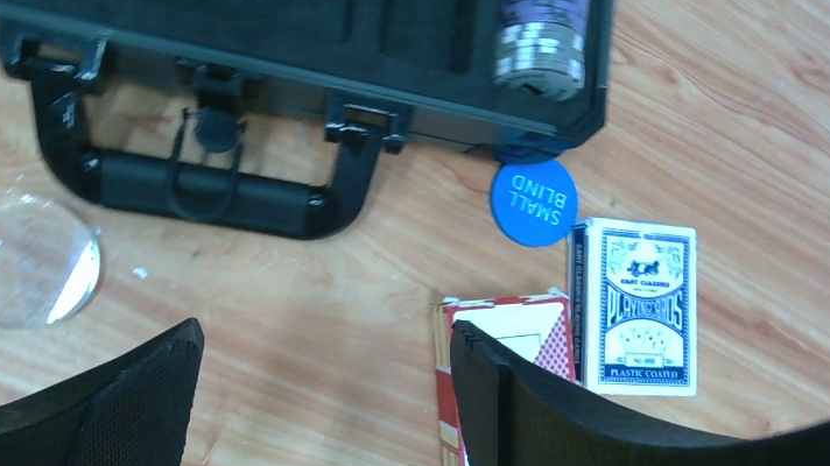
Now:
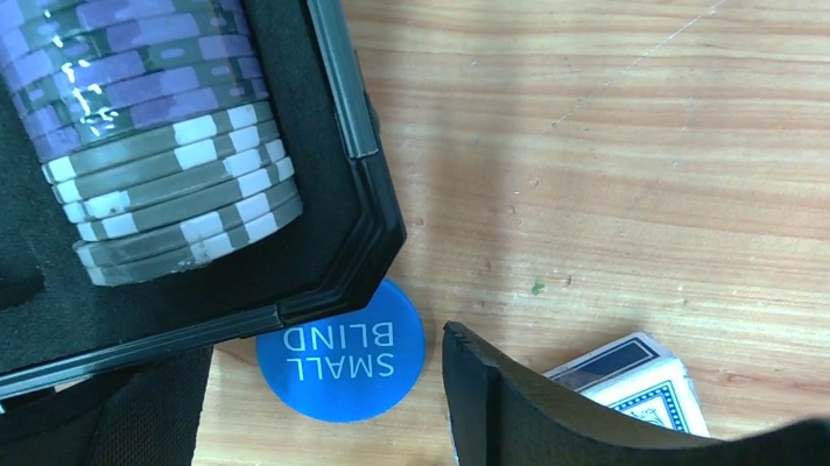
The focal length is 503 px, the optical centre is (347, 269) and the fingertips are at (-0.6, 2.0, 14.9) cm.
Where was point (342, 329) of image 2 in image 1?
[542, 188]
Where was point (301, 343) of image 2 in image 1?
[520, 185]
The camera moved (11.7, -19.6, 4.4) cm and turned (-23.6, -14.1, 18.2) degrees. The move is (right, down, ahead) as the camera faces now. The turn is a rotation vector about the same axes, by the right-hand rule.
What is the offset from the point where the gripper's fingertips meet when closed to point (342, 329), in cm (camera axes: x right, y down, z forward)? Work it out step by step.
Same point in image 1: (542, 188)
Lens distortion: small
Corrected for the turn = (542, 188) rotated by (23.6, 14.1, -18.2) degrees = (677, -198)
Disparity in y = -198 − 329 = -527 px
Pixels from centre = -198 − 269 = -467 px
Depth = (focal length × move down − pixels from centre × move ahead) / disparity = (503 × (-19.6) − (-467) × 4.4) / (-527) = (-9858.8 − (-2054.8)) / (-527) = -7804 / (-527) = 14.8 cm
Right of the camera = (x − centre x) × depth / focal length = (342 − 347) × 14.8 / 503 = -0.1 cm
Down from the camera = (y − centre y) × depth / focal length = (329 − 269) × 14.8 / 503 = 1.8 cm
From the fingertips = (right, down, depth) − fingertips = (-0.1, 1.8, 14.8) − (-0.6, 2.0, 14.9) = (0.5, -0.2, -0.1) cm
If I closed now, would that point be between the fingertips? yes
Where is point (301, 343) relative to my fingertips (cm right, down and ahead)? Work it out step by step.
Same point in image 1: (520, 185)
Lens distortion: small
Corrected for the turn = (520, 185) rotated by (23.6, 14.1, -18.2) degrees = (643, -187)
Disparity in y = -187 − 343 = -530 px
Pixels from centre = -187 − 269 = -456 px
Depth = (focal length × move down − pixels from centre × move ahead) / disparity = (503 × (-19.6) − (-456) × 4.4) / (-530) = (-9858.8 − (-2006.4)) / (-530) = -7852.4 / (-530) = 14.8 cm
Right of the camera = (x − centre x) × depth / focal length = (301 − 347) × 14.8 / 503 = -1.4 cm
Down from the camera = (y − centre y) × depth / focal length = (343 − 269) × 14.8 / 503 = 2.2 cm
From the fingertips = (right, down, depth) − fingertips = (-1.4, 2.2, 14.8) − (-0.6, 2.0, 14.9) = (-0.8, 0.2, -0.1) cm
If I closed now, would that point be between the fingertips? yes
